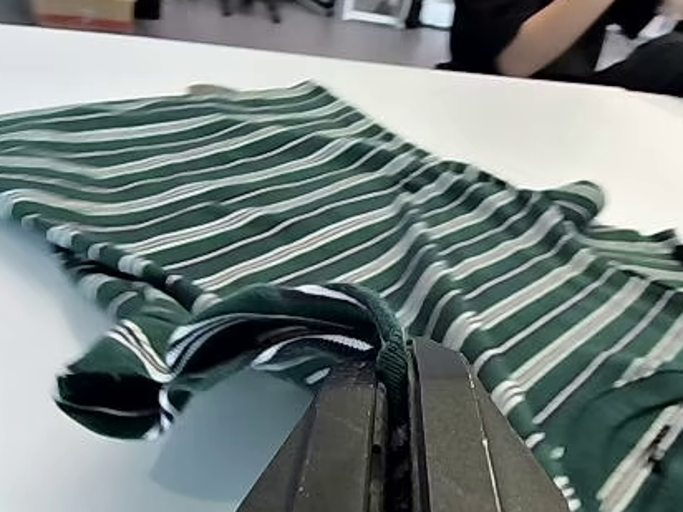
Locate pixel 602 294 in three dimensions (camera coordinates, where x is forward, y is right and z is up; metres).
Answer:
(0.301, 0.159, -0.023)

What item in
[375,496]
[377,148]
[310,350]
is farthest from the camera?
[377,148]

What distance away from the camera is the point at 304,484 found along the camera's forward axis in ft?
0.193

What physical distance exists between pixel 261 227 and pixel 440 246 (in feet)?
0.343

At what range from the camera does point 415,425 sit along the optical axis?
0.066 metres

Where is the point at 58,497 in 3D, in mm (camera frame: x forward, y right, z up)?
(147, -86, -74)

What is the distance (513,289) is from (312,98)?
0.917 feet

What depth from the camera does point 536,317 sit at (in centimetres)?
26.5

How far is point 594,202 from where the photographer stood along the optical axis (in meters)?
0.396

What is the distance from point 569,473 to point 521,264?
152 millimetres

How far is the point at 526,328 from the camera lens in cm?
25.4

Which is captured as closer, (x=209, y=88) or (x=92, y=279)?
(x=92, y=279)

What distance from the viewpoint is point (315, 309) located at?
10.0 cm

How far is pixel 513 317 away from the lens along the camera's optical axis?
259 mm

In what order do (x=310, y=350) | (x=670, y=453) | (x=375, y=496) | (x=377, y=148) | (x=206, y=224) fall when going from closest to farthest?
(x=375, y=496) < (x=310, y=350) < (x=670, y=453) < (x=206, y=224) < (x=377, y=148)

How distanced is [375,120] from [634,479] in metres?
0.361

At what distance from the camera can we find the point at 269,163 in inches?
14.03

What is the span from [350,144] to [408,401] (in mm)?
340

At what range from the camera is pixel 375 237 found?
299 mm

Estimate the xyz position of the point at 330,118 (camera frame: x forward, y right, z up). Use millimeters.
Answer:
(448, -8, 113)

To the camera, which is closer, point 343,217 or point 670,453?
point 670,453

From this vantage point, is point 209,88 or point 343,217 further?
point 209,88

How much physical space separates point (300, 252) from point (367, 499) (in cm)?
21.9
